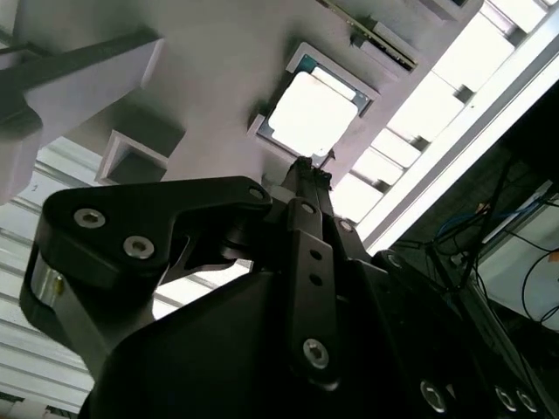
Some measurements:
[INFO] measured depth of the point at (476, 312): 100.8 centimetres
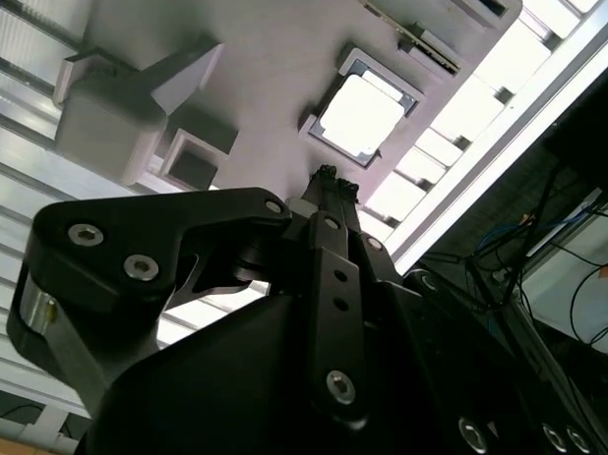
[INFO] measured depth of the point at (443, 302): 11.2 centimetres
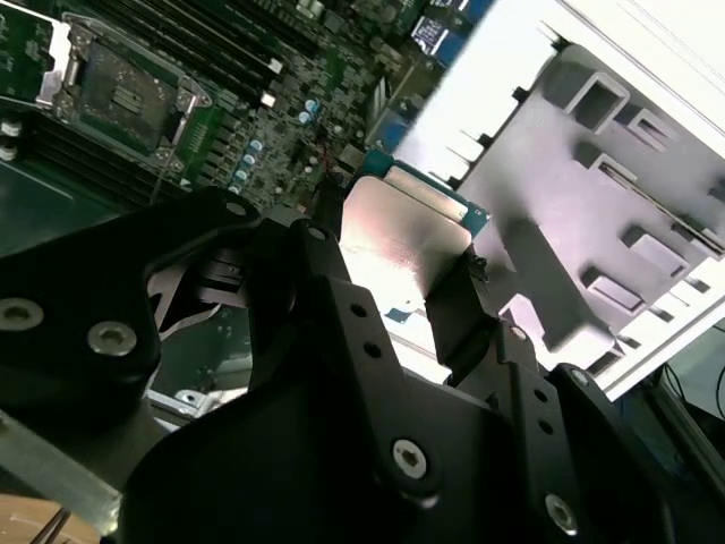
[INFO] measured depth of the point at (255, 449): 6.2 centimetres
